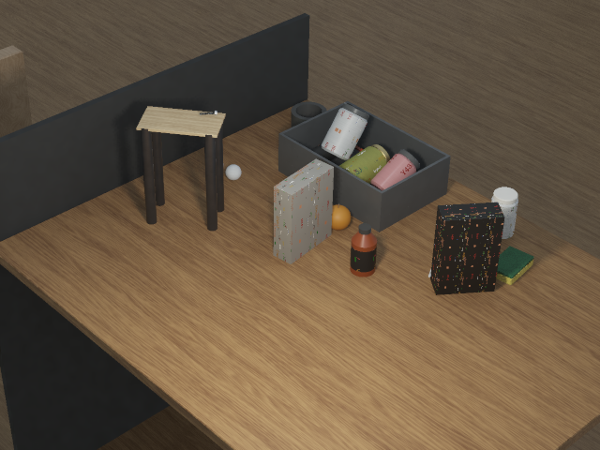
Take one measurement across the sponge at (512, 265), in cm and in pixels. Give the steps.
Real size ≈ 6.6 cm
Edge pixels: (499, 260), (524, 271)
Size in the image = √((524 - 499)² + (271 - 260)²) = 27 px
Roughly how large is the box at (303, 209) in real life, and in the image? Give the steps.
Real size ≈ 22.1 cm
Edge pixels: (303, 167), (303, 254)
Size in the image = 254 - 167 = 87 px
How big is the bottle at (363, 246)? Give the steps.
Real size ≈ 13.7 cm
Edge pixels: (362, 277), (364, 223)
Size in the image = √((364 - 362)² + (277 - 223)²) = 54 px
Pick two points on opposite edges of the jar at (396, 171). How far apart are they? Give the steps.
Real size ≈ 12.4 cm
Edge pixels: (379, 189), (412, 156)
Size in the image = √((412 - 379)² + (189 - 156)²) = 47 px
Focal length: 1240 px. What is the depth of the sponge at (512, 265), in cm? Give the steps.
Distance = focal length × real size / size in the image = 1240 × 6.6 / 27 = 303.1 cm
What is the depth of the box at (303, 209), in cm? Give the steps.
Distance = focal length × real size / size in the image = 1240 × 22.1 / 87 = 315.0 cm
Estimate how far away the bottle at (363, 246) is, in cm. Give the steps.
Distance = focal length × real size / size in the image = 1240 × 13.7 / 54 = 314.6 cm
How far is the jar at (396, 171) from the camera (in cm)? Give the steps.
Distance = focal length × real size / size in the image = 1240 × 12.4 / 47 = 327.1 cm
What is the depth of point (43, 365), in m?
3.414
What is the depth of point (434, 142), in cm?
519.1
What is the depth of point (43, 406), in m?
3.489
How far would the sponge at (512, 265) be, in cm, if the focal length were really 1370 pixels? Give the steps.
Distance = focal length × real size / size in the image = 1370 × 6.6 / 27 = 334.9 cm
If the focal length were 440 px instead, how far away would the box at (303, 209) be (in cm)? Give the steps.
Distance = focal length × real size / size in the image = 440 × 22.1 / 87 = 111.8 cm
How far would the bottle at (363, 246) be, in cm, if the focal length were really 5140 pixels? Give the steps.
Distance = focal length × real size / size in the image = 5140 × 13.7 / 54 = 1304.0 cm
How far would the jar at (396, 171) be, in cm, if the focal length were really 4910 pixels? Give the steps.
Distance = focal length × real size / size in the image = 4910 × 12.4 / 47 = 1295.4 cm
